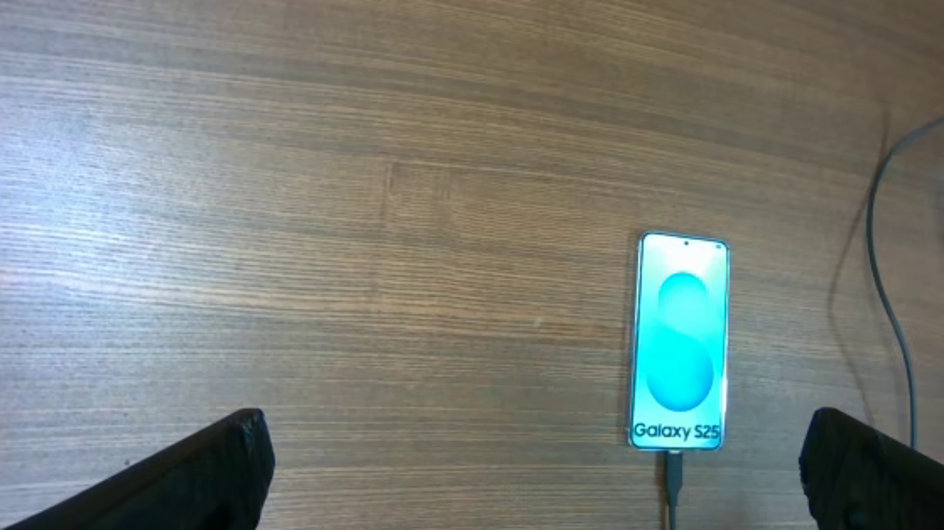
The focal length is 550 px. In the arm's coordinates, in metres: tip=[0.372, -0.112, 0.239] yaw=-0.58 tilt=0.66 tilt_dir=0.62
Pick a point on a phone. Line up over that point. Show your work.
Phone: at (684, 262)
Going straight down, the gripper lands at: (425, 359)
Error right in the picture ≈ 0.174 m
Error up in the picture ≈ 0.066 m
Picture right, in the arm's axes = (cos(yaw), sin(yaw)) = (cos(-0.58), sin(-0.58)) = (0.836, -0.548)
Picture up, in the arm's axes = (-sin(yaw), cos(yaw)) = (0.548, 0.836)
Move = error right × picture right + error up × picture up = 0.174 × (0.836, -0.548) + 0.066 × (0.548, 0.836) = (0.182, -0.040) m
Goal = tip + move = (0.372, -0.112) + (0.182, -0.040) = (0.554, -0.152) m
Distance to move = √(0.182² + (-0.040)²) = 0.186 m
Already lined up (within 0.02 m)? 0.186 ≥ 0.02, so no
